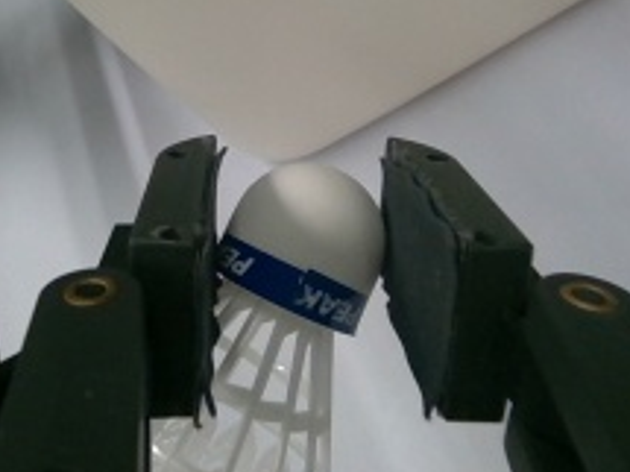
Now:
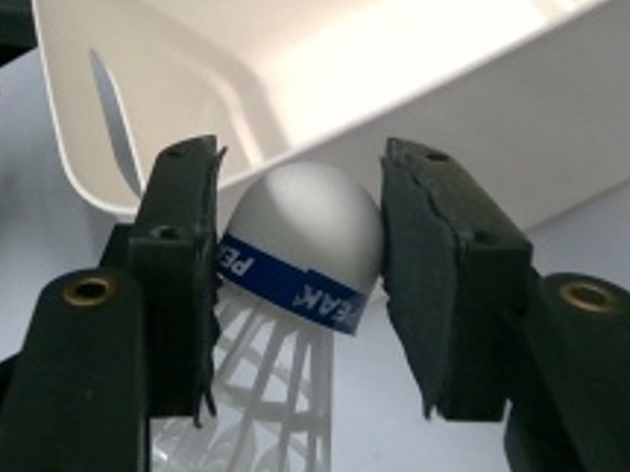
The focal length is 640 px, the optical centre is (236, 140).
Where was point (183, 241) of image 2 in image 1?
on the gripper
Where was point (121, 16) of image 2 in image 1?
out of view
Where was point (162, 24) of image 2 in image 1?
out of view
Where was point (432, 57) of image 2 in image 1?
out of view
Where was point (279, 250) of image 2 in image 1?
moved
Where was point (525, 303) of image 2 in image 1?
on the gripper
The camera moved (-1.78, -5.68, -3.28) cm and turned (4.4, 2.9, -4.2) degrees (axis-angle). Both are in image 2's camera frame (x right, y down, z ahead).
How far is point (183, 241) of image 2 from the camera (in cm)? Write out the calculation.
Match in image 1: it moves with the camera, so can't triangulate
Estimated depth ≈ 7.2 cm
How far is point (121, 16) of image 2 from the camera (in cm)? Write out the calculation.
Match in image 1: out of view, so can't triangulate
Estimated depth ≈ 31.9 cm
